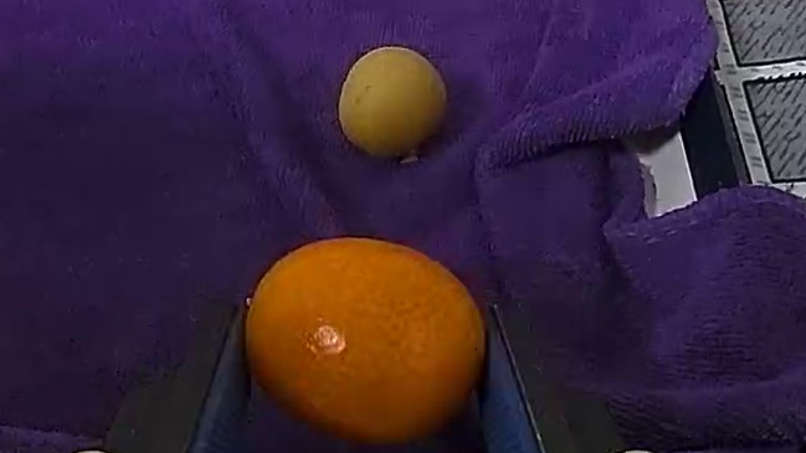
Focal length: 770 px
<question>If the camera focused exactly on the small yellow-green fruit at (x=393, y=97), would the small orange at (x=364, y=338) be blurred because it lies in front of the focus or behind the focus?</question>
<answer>In front of the focus</answer>
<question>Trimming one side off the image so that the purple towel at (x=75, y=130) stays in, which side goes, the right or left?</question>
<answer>Right</answer>
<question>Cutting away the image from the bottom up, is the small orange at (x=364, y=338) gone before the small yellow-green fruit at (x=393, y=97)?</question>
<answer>Yes</answer>
